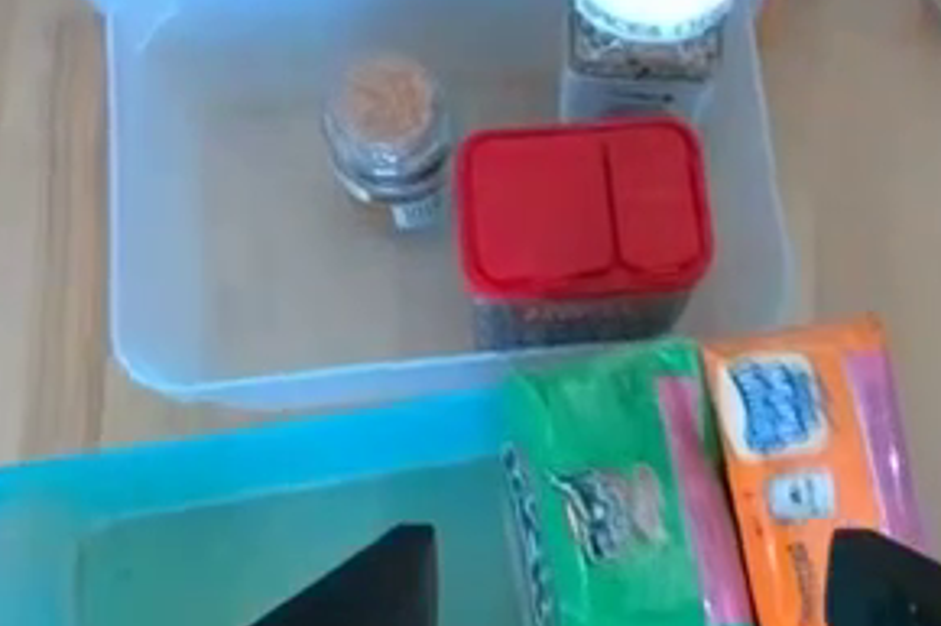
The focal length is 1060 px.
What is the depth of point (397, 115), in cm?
30.1
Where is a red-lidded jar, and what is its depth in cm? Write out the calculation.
Location: (582, 222)
Edge pixels: (459, 244), (707, 220)
Apparent span = sqrt((707 - 459)^2 + (244 - 220)^2) = 249 px
True span ≈ 6.4 cm
Depth = focal length * true span / apparent span = 1060 * 6.4 / 249 = 27.2 cm
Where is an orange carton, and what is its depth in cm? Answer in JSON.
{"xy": [806, 481], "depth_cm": 21.5}
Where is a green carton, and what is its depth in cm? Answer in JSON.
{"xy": [614, 514], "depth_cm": 21.3}
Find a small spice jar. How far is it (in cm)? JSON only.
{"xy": [391, 131], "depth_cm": 30.1}
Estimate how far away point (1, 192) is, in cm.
35.9
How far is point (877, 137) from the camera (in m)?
0.372
